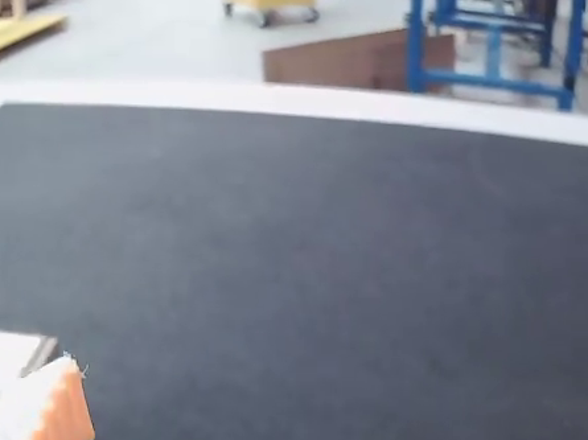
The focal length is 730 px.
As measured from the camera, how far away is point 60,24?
5.32 meters

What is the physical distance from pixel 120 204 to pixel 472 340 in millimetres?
396

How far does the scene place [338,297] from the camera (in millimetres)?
577

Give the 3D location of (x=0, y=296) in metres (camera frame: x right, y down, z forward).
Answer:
(-0.257, 0.062, 0.581)

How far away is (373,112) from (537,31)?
3.37 metres

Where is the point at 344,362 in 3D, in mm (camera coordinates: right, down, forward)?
(35, 99, 502)

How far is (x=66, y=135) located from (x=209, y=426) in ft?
2.02

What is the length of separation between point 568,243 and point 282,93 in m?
0.56

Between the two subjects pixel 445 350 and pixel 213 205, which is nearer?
pixel 445 350

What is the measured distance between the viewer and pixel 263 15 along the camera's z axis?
4766 mm

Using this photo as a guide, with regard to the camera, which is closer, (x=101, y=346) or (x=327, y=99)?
(x=101, y=346)

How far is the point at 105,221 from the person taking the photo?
0.70m

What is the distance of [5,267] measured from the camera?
0.62 metres

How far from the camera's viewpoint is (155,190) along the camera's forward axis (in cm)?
76.7

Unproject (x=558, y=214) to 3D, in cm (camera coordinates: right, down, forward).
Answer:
(27.0, -0.8, 71.0)

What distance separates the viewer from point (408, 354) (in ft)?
1.67

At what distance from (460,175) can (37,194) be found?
47.5 centimetres

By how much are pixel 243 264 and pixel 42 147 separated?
0.42 metres

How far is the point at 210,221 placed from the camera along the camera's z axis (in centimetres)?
69.8

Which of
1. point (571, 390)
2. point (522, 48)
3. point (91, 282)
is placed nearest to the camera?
point (571, 390)

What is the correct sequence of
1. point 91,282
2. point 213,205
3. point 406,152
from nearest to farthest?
point 91,282 → point 213,205 → point 406,152

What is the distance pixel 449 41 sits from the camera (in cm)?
339.3

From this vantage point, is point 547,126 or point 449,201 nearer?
point 449,201
